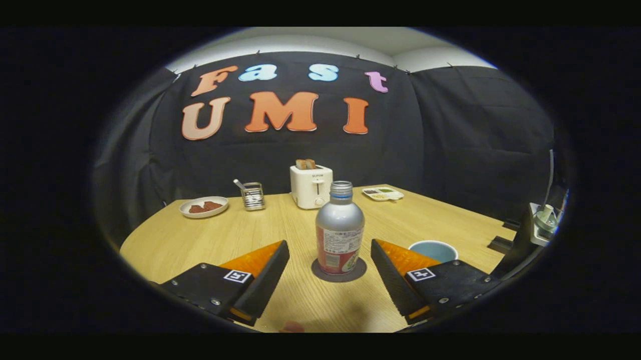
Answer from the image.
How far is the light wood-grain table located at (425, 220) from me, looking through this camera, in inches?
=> 15.9 inches
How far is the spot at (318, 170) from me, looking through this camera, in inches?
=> 19.7 inches
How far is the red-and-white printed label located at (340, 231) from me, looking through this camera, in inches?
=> 7.4 inches
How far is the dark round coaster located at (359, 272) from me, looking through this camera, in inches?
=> 9.0 inches
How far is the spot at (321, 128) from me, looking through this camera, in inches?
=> 26.1 inches
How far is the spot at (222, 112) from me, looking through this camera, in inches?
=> 20.9 inches
